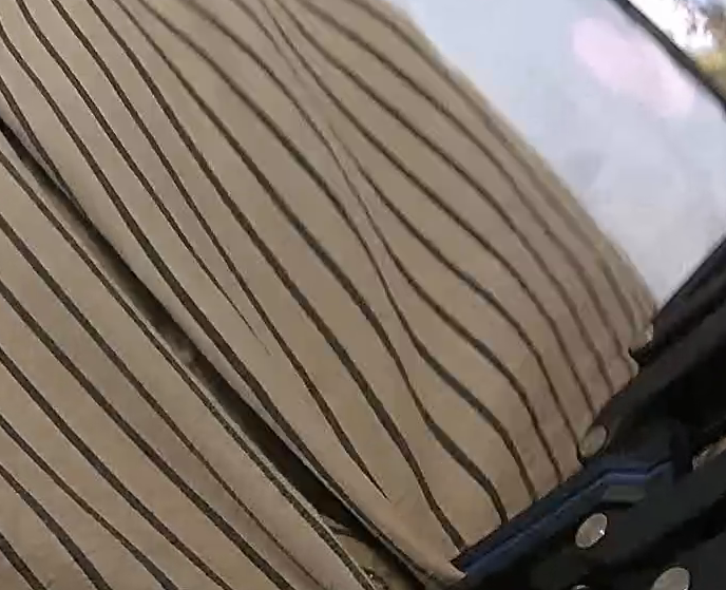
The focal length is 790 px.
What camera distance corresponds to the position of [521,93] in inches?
13.03

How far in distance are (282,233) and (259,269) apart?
0.047 ft

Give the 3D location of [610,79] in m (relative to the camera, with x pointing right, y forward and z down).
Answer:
(0.114, 0.356, -0.107)

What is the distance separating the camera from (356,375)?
0.209m

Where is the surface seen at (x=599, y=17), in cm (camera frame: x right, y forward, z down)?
(12.2, 39.5, -15.4)

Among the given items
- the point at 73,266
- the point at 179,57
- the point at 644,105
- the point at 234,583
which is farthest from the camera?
the point at 644,105

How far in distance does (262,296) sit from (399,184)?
63 millimetres

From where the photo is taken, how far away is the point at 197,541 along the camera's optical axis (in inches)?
6.93

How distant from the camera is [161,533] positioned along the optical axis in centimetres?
17.6

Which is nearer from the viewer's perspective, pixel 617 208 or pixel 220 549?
pixel 220 549

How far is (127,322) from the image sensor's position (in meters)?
0.207

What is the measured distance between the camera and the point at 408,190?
0.823 ft

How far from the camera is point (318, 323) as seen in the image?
0.708 ft

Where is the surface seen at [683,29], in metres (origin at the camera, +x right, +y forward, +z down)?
(0.170, 0.396, -0.155)

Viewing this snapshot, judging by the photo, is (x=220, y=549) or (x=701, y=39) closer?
(x=220, y=549)

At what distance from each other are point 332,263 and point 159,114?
8.1cm

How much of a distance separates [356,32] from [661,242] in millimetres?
141

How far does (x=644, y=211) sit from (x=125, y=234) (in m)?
0.194

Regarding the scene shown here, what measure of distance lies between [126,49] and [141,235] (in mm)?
90

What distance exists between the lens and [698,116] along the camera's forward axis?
355mm

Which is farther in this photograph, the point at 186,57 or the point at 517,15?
the point at 517,15

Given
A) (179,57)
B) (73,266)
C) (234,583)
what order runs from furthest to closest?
1. (179,57)
2. (73,266)
3. (234,583)

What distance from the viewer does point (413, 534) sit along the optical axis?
0.183 m
